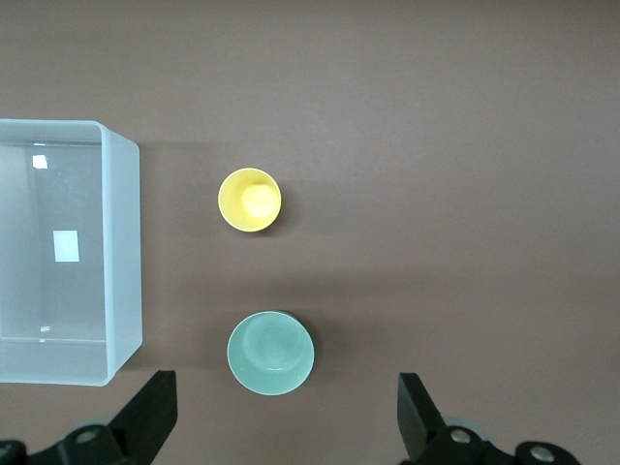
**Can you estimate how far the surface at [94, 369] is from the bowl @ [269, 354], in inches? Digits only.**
9.2

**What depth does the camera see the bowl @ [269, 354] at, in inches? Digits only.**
22.1

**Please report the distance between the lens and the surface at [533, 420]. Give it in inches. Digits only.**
22.2

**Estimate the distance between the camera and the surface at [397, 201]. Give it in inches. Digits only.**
21.0

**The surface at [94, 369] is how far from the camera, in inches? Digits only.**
19.3

